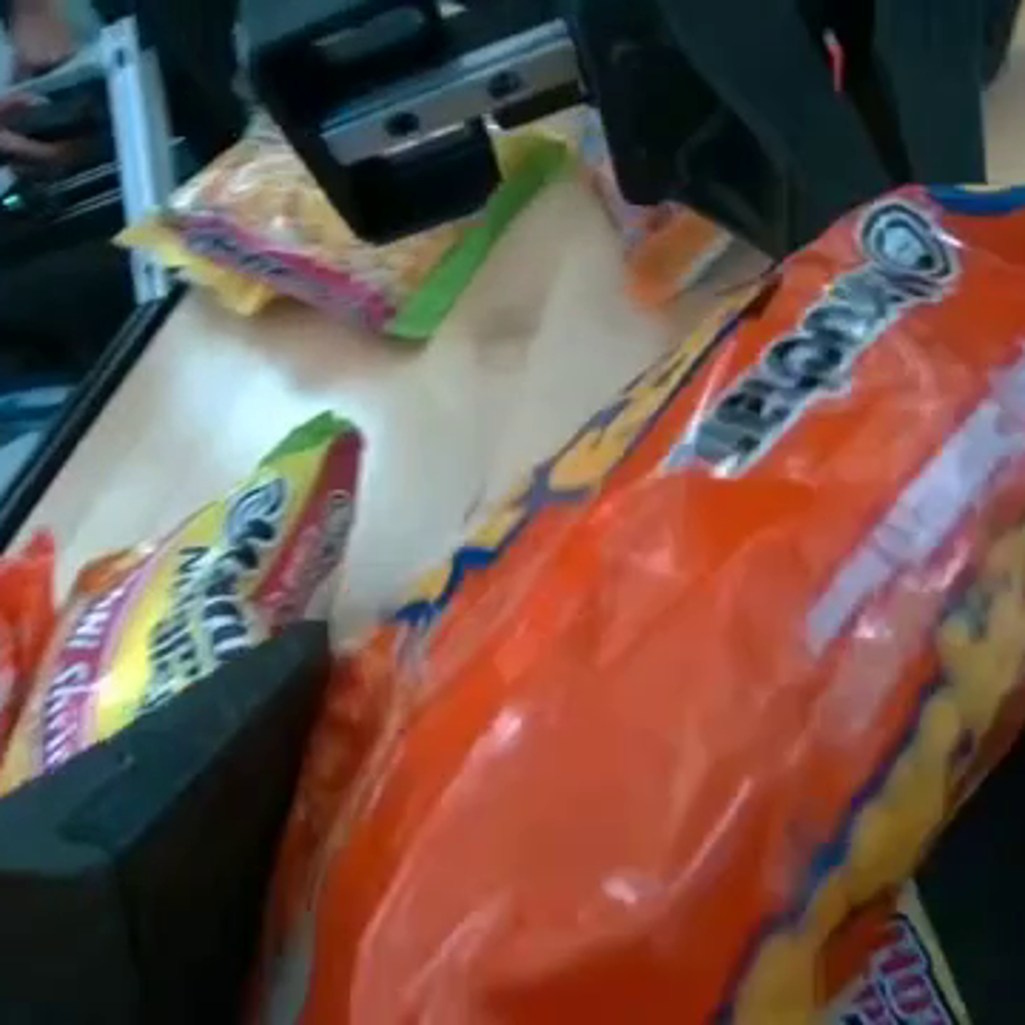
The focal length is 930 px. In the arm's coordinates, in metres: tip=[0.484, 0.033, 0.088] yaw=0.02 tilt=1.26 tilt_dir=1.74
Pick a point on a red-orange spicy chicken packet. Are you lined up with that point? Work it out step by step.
Red-orange spicy chicken packet: at (679, 707)
Spot straight below the gripper: (744, 969)
Offset right in the image ≈ 0.016 m (measured parallel to the ground, though from here the point appears left of the landing spot)
Offset up in the image ≈ -0.033 m (measured parallel to the ground, though from here the point appears above the landing spot)
Image right, in the arm's axes = (cos(yaw), sin(yaw)) = (cos(0.02), sin(0.02)) = (1.000, 0.020)
Image up, in the arm's axes = (-sin(yaw), cos(yaw)) = (-0.020, 1.000)
Move = offset right × image right + offset up × image up = 0.016 × (1.000, 0.020) + (-0.033) × (-0.020, 1.000) = (0.017, -0.033) m
Goal = tip + move = (0.484, 0.033) + (0.017, -0.033) = (0.501, 0.000) m
Length of the move = √(0.017² + (-0.033)²) = 0.037 m
Lined up (within 0.02 m)? 0.037 ≥ 0.02, so no
